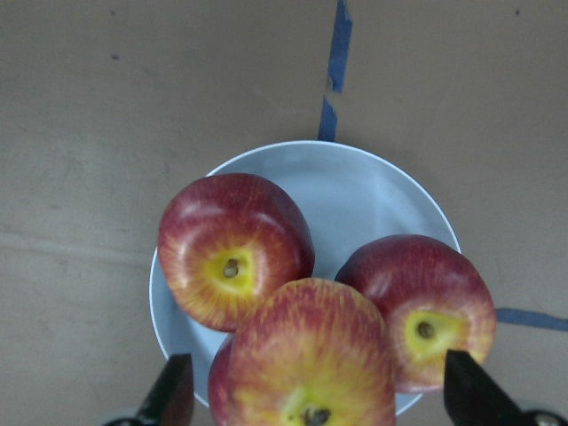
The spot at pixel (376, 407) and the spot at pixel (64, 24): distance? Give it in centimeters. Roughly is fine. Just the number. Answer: 25
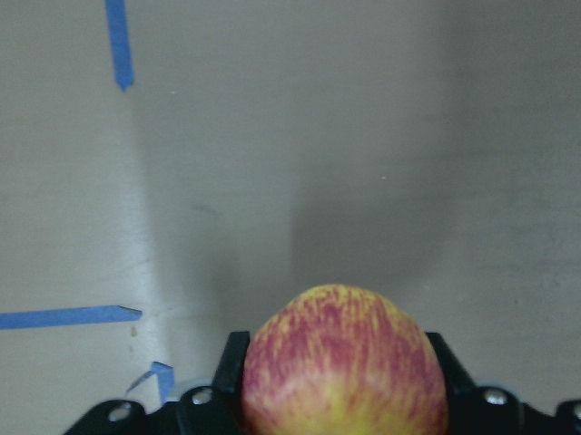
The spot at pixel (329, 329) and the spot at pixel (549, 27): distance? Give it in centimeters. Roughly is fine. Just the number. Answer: 18
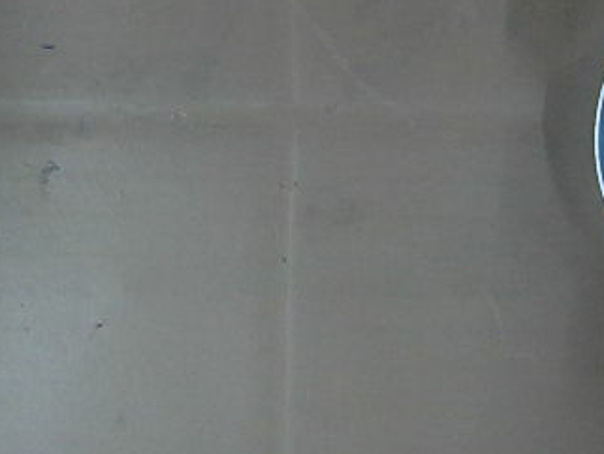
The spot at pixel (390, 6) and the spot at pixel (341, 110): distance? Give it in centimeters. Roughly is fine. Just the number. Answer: 5
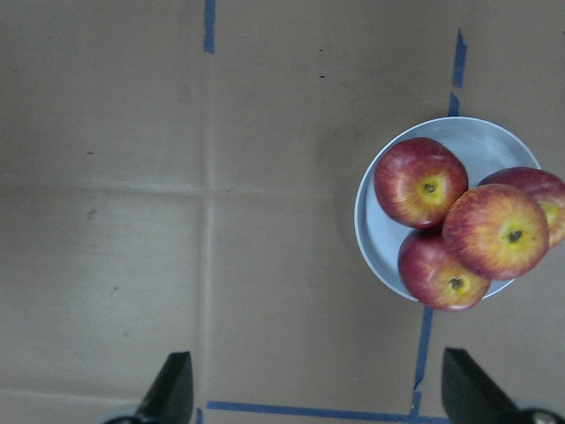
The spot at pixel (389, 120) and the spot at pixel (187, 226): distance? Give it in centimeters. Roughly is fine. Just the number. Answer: 23
